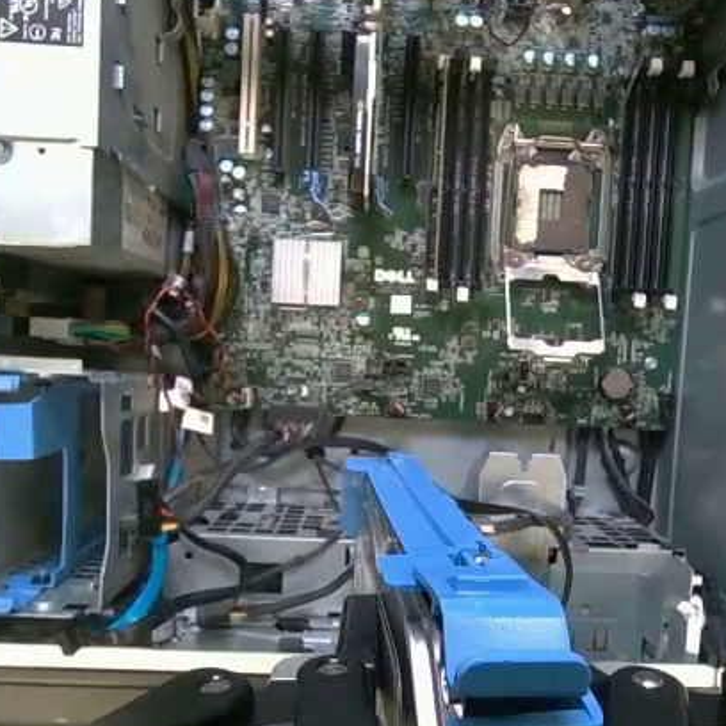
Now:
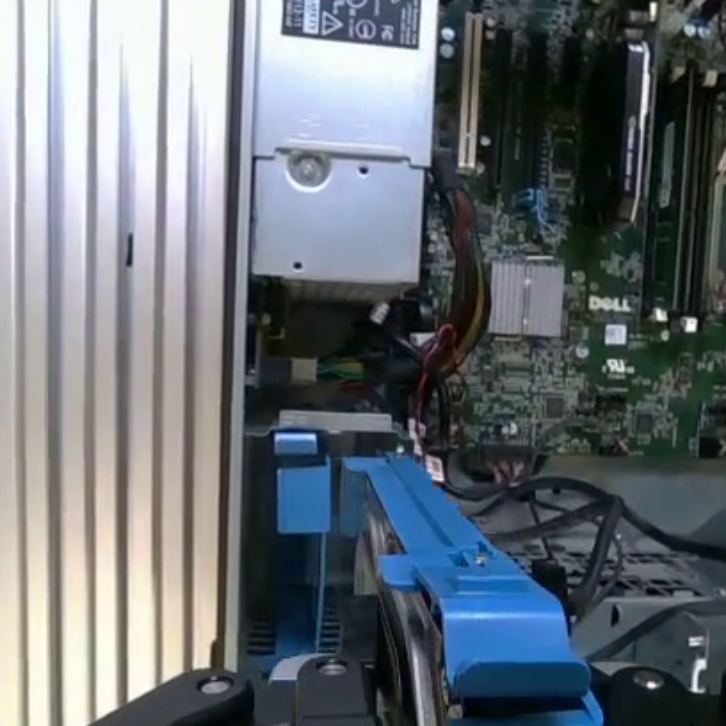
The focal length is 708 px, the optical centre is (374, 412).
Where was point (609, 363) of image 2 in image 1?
[395, 331]
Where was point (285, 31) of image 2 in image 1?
out of view
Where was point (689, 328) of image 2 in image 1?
[460, 297]
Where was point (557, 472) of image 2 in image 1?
[356, 433]
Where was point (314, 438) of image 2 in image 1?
[16, 379]
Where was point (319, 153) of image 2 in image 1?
[4, 138]
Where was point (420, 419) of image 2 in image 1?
[188, 377]
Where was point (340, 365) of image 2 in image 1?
[103, 327]
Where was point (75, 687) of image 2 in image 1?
out of view
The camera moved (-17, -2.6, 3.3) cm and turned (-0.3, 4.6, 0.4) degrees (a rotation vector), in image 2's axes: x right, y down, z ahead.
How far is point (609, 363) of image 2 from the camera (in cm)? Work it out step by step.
In image 1: (395, 331)
Lens distortion: small
Corrected for the turn = (395, 331) rotated by (0.3, -4.6, -0.4) degrees = (338, 327)
Shift in x = 338 - 609 = -271 px
Pixels from centre = 338 - 374 = -36 px
Depth = (focal length * move right - pixels from centre * move ahead) / shift = (708 * (-17) - (-36) * 3.3) / (-271) = (-12036 - (-118.8)) / (-271) = -11917.2 / (-271) = 44.0 cm
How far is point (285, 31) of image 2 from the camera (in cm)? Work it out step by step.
In image 1: out of view, so can't triangulate
Depth ~ 25.8 cm
